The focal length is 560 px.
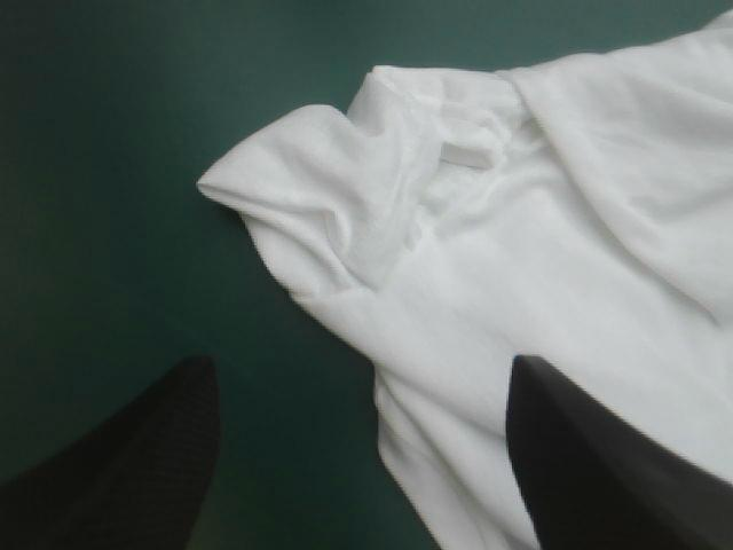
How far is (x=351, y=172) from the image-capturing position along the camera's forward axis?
0.802ft

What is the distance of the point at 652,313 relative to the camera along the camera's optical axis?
24.9 centimetres

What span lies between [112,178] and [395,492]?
0.19 meters

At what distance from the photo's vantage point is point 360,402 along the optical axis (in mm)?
251

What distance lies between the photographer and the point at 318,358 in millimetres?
254

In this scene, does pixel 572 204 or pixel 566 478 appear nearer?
pixel 566 478

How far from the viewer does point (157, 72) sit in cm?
27.3

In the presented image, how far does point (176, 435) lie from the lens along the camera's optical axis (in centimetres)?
9.6

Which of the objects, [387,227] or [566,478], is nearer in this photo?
[566,478]

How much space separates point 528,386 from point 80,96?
0.25 meters

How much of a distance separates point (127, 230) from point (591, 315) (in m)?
0.21

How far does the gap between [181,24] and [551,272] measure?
0.21 meters

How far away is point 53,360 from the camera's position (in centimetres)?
25.4

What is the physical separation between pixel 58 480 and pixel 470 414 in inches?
7.43

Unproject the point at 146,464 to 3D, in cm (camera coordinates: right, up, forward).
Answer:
(-3.2, -3.2, 8.4)

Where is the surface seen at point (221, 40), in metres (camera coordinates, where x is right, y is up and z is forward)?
(-0.068, 0.100, 0.275)

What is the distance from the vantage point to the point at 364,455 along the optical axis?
0.25 m

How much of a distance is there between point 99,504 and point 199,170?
21.3 cm

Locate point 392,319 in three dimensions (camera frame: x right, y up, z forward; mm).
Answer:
(13, -31, 244)

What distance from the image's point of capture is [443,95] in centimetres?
26.6
